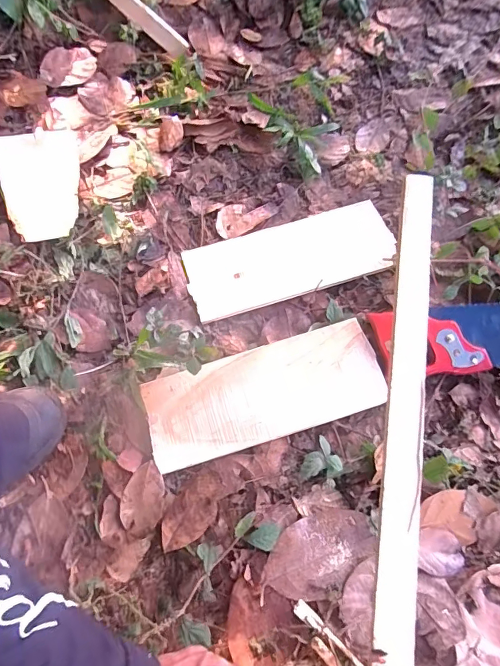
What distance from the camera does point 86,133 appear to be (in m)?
0.756

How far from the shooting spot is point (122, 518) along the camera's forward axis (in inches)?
20.60

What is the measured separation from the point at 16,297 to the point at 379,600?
0.583 m

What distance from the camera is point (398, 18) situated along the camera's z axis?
88.6 centimetres

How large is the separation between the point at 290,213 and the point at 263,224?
0.050 metres

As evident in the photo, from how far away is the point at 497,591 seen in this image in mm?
474

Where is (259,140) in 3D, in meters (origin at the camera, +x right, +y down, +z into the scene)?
(0.016, -0.330, 0.750)

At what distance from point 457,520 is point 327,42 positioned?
873mm

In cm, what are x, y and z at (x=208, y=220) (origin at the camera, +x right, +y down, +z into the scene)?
(-6.7, -18.0, 70.0)

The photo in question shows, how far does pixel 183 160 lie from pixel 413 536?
0.648 metres

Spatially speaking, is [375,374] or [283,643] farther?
[375,374]

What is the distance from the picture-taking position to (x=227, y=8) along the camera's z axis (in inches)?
34.53

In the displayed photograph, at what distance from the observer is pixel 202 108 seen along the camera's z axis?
77.3 centimetres

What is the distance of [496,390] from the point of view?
57.9cm

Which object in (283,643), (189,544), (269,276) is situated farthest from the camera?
(269,276)

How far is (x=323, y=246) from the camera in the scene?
25.84 inches

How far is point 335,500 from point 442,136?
62.7 centimetres

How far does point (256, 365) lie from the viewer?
1.925 feet

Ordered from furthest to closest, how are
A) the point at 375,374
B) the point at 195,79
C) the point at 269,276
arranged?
the point at 195,79 → the point at 269,276 → the point at 375,374

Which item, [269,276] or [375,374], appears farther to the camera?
[269,276]

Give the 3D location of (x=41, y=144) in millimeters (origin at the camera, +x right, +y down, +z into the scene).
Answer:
(-339, -306, 711)

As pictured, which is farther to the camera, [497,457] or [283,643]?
[497,457]

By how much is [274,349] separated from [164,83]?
541mm
